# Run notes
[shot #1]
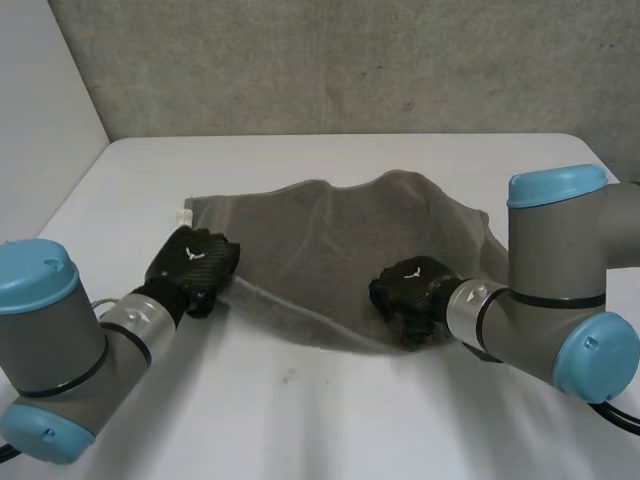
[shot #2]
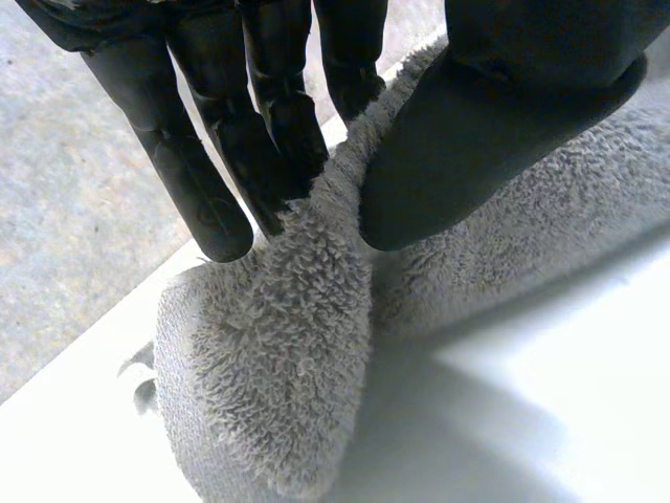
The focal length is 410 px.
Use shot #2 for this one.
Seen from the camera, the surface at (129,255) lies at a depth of 0.612 metres.
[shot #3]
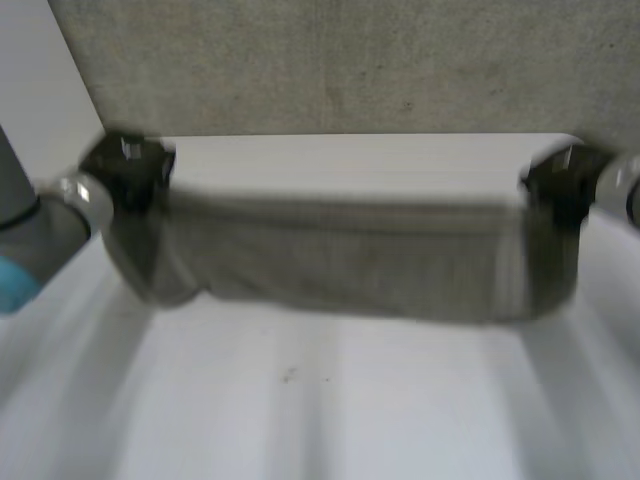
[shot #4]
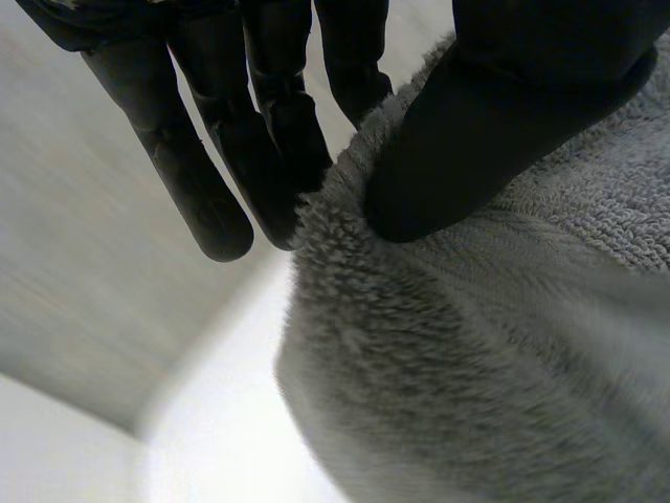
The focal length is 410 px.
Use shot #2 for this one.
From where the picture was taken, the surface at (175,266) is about 0.595 metres away.
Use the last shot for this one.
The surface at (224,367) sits 0.571 metres from the camera.
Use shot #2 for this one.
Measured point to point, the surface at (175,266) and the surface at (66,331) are 0.178 metres apart.
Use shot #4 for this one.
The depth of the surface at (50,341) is 0.524 metres.
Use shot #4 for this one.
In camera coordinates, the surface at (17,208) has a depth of 0.487 metres.
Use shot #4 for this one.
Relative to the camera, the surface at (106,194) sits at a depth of 0.523 metres.
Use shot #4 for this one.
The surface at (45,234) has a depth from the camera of 0.503 metres.
